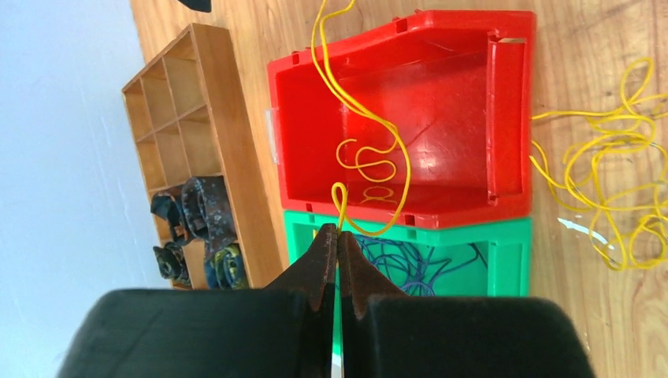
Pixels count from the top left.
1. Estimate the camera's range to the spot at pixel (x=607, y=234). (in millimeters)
Approximately 211 millimeters.
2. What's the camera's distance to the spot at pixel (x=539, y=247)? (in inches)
Approximately 9.4 inches.
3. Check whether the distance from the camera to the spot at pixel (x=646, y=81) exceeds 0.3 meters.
No.
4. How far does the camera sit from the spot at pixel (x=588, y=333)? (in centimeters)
Approximately 23.0 centimeters.
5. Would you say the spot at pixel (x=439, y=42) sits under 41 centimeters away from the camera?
Yes.
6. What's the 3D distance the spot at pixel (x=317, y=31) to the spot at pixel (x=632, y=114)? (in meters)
Approximately 0.257 meters.
